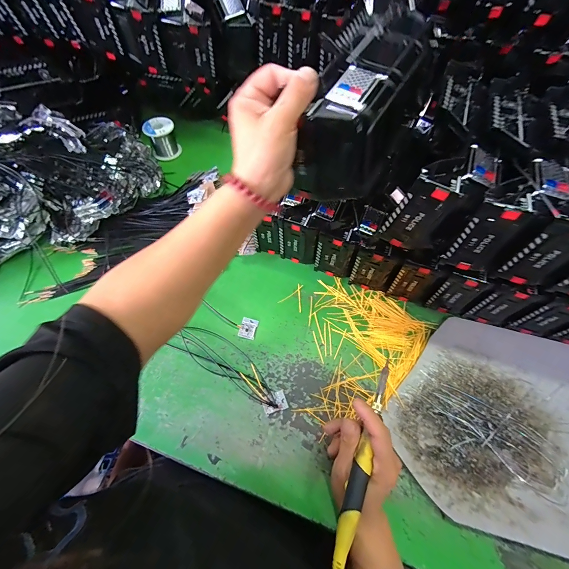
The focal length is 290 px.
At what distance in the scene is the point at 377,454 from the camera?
287 millimetres

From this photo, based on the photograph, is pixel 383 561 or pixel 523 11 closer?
pixel 383 561

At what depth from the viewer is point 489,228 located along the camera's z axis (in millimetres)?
288

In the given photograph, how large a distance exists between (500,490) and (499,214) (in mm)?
322

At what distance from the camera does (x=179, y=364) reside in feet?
1.419

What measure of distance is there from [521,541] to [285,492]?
266 millimetres

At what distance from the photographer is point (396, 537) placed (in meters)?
0.333

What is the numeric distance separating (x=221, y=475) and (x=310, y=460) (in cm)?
11.5

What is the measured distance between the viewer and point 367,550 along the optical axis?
0.946ft

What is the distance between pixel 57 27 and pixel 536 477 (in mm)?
987

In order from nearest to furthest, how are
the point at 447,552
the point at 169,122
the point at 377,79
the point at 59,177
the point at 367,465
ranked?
the point at 377,79 → the point at 367,465 → the point at 447,552 → the point at 59,177 → the point at 169,122

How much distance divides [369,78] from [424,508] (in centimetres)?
46.2

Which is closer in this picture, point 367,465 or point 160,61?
point 367,465

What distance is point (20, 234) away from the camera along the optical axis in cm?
49.8

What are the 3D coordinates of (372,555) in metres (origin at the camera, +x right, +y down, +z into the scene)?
(0.088, 0.270, 0.288)

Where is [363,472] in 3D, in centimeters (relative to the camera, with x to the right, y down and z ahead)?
(7.8, 18.7, 28.7)

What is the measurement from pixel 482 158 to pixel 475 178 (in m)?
0.032

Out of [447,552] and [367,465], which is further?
[447,552]

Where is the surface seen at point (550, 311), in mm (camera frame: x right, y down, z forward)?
(340, 34, 368)

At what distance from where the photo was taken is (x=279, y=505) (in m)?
0.349

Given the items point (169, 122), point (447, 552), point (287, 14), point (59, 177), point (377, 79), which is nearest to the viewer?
point (377, 79)

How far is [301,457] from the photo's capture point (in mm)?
372

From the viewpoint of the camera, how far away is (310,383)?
0.416 m
